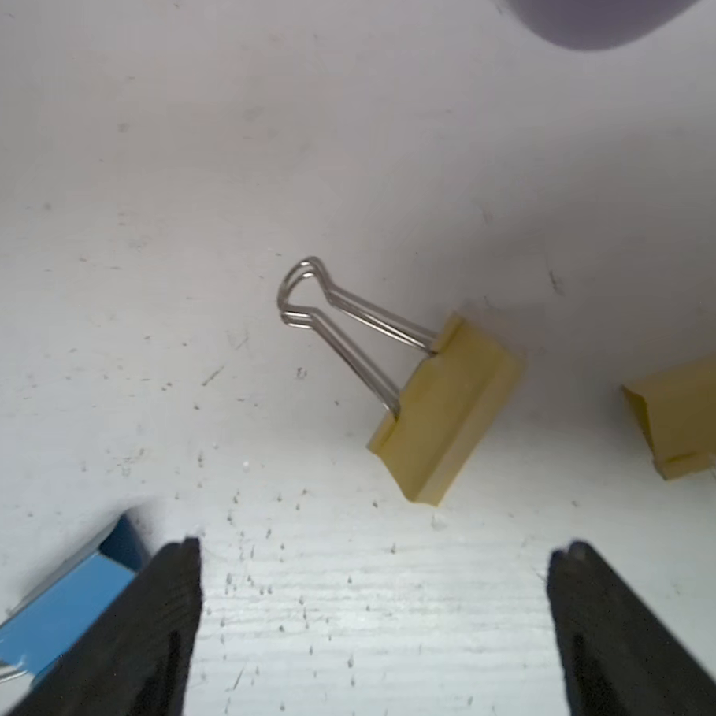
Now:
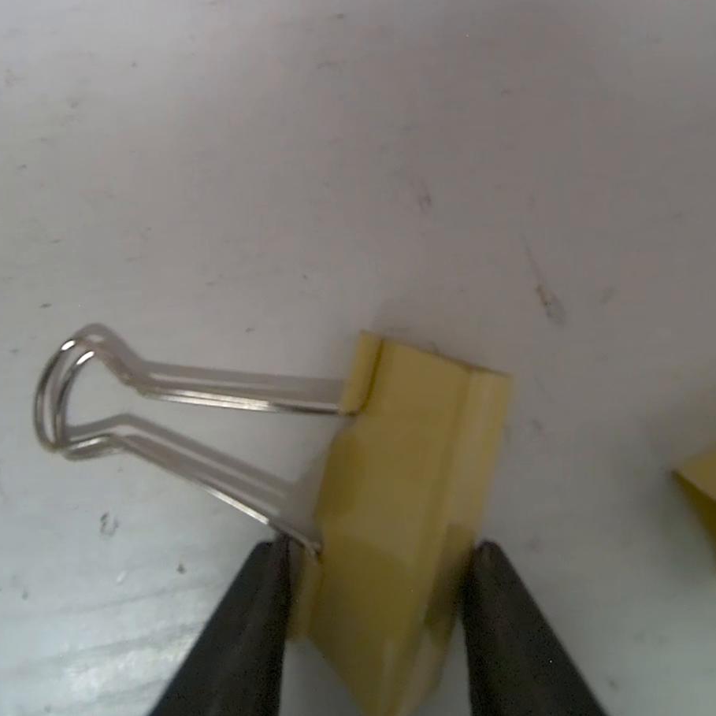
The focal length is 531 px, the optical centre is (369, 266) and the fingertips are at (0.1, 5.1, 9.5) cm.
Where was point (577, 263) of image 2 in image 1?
[575, 262]
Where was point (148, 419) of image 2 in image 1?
[329, 317]
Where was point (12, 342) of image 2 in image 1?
[260, 272]
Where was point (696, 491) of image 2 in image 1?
[630, 393]
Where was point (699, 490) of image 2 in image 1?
[630, 392]
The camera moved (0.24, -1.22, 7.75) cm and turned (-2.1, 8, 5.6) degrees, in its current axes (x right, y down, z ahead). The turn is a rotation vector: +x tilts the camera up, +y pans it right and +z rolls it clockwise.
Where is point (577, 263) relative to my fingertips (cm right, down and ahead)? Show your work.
Match in image 1: (575, 262)
Lens distortion: small
Without the rotation = (575, 262) rotated by (2.1, -8, -5.6) degrees = (492, 227)
Disparity in x = 492 - 577 = -85 px
Pixels from centre = 492 - 369 = 123 px
Depth = (focal length × move right - pixels from centre × move ahead) / disparity = (531 × 0.24 - 123 × 7.75) / (-85) = (127.44 - 953.25) / (-85) = -825.81 / (-85) = 9.7 cm
Right of the camera = (x - centre x) × depth / focal length = (577 - 369) × 9.7 / 531 = 3.8 cm
Down from the camera = (y - centre y) × depth / focal length = (263 - 266) × 9.7 / 531 = -0.1 cm
From the fingertips = (right, down, depth) - fingertips = (3.8, -0.1, 9.7) - (0.1, 5.1, 9.5) = (3.7, -5.2, 0.2) cm
Between the fingers? no
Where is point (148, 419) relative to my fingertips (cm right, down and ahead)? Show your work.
Match in image 1: (329, 317)
Lens distortion: small
Without the rotation = (329, 317) rotated by (2.1, -8, -5.6) degrees = (258, 306)
Disparity in y = 306 - 419 = -113 px
Pixels from centre = 306 - 266 = 40 px
Depth = (focal length × move down - pixels from centre × move ahead) / disparity = (531 × (-1.22) - 40 × 7.75) / (-113) = (-647.82 - 310) / (-113) = -957.82 / (-113) = 8.5 cm
Right of the camera = (x - centre x) × depth / focal length = (148 - 369) × 8.5 / 531 = -3.5 cm
Down from the camera = (y - centre y) × depth / focal length = (419 - 266) × 8.5 / 531 = 2.4 cm
From the fingertips = (right, down, depth) - fingertips = (-3.5, 2.4, 8.5) - (0.1, 5.1, 9.5) = (-3.6, -2.7, -1.0) cm
Between the fingers? no
